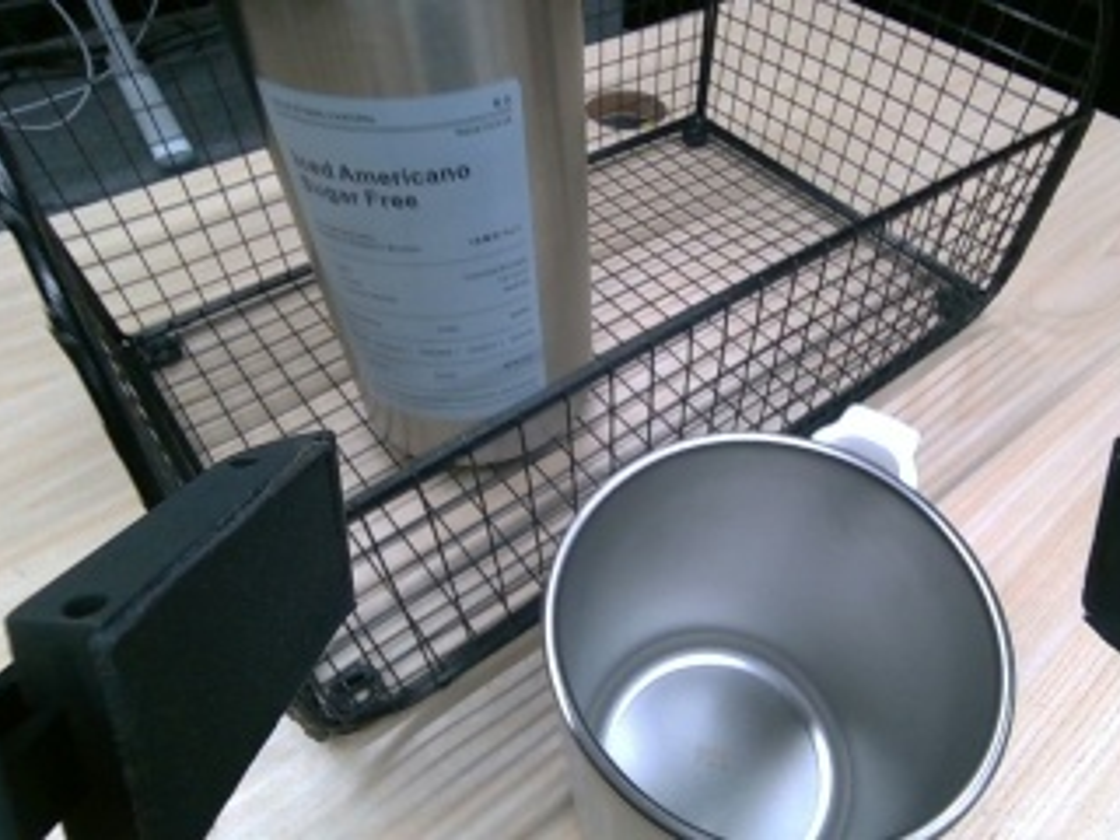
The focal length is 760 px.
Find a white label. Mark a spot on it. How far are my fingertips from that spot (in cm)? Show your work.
Where the fingertips would meet: pixel (716, 463), depth ~ 11.2 cm
White label: pixel (407, 166), depth ~ 17.7 cm
Forward = object depth - fingertip depth = 17.7 - 11.2 = 6.5 cm
Right of the fingertips ~ -6.6 cm
Down from the fingertips ~ -6.6 cm
Straight-line distance = sqrt(forward**2 + right**2 + down**2) = sqrt(6.5**2 + (-6.6)**2 + (-6.6)**2) = 11.4 cm
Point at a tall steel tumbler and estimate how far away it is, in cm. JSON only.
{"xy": [421, 96], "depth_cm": 16.5}
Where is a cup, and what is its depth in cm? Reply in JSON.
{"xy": [778, 652], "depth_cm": 22.5}
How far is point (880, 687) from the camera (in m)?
0.193
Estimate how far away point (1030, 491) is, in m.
0.289
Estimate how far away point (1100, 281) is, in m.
0.373
